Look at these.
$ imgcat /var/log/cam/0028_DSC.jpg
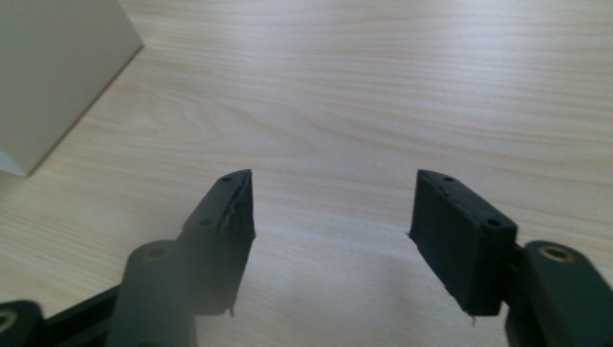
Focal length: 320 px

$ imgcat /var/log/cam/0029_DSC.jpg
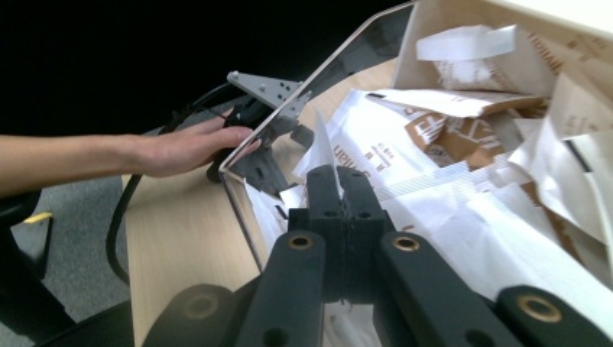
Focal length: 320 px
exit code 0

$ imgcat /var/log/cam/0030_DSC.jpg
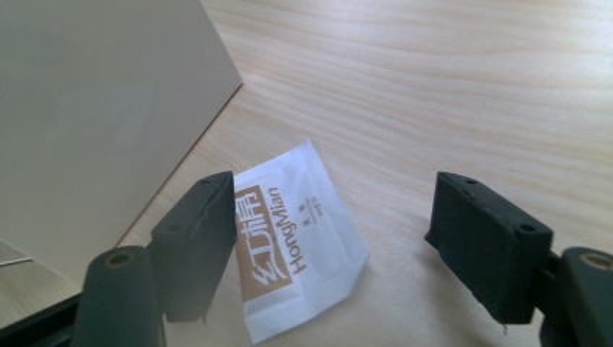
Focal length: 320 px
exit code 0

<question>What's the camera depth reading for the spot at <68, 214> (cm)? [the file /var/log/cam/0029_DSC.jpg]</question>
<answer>approximately 135.5cm</answer>
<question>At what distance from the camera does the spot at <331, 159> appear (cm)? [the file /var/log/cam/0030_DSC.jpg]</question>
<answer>approximately 14.0cm</answer>
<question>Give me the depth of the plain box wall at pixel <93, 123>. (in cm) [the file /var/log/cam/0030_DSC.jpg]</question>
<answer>approximately 11.5cm</answer>
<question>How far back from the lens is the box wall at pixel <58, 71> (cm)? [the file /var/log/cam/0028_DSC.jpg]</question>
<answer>approximately 18.7cm</answer>
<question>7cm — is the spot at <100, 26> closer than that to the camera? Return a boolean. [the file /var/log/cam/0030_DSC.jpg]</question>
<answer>false</answer>
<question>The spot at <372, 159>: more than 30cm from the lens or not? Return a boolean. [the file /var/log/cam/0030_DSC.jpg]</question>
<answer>false</answer>
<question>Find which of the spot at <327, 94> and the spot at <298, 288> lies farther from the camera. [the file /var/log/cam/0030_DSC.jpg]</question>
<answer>the spot at <327, 94></answer>
